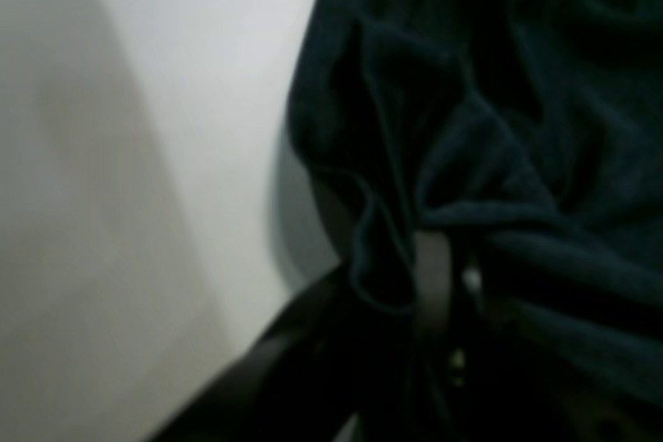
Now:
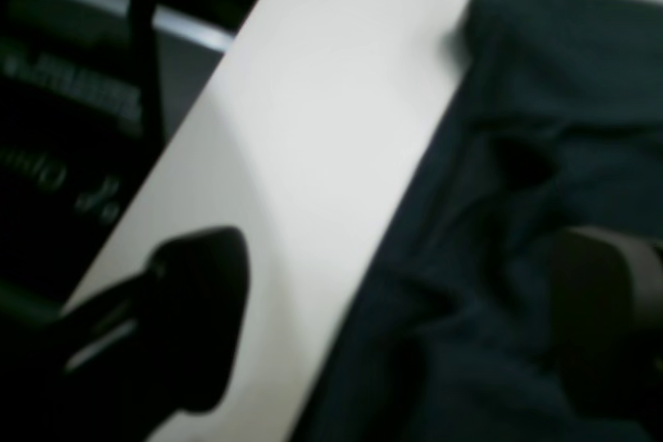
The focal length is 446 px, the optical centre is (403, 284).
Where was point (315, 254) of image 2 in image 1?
[196, 76]
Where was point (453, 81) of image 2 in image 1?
out of view
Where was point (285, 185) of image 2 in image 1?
out of view
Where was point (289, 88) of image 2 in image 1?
out of view
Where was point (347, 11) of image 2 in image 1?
out of view
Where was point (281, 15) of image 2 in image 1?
out of view
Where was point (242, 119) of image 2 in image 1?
out of view
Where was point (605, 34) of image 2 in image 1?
out of view
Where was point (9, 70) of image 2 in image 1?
out of view
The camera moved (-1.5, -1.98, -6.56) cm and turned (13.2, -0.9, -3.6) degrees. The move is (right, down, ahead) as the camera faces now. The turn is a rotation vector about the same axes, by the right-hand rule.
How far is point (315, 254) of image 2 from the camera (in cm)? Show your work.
In image 1: (196, 76)
Lens distortion: small
Without the rotation = (196, 76) rotated by (-13.2, 0.9, 3.6) degrees = (229, 181)
Shift in x = 229 - 315 = -86 px
Pixels from centre = 229 - 403 = -174 px
Depth = (focal length · move right - pixels from centre · move ahead) / shift = (446 · (-1.5) - (-174) · (-6.56)) / (-86) = (-669 - 1141.44) / (-86) = -1810.44 / (-86) = 21.1 cm
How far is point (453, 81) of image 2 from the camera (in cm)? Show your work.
In image 1: out of view, so can't triangulate
Estimated depth ≈ 24.2 cm
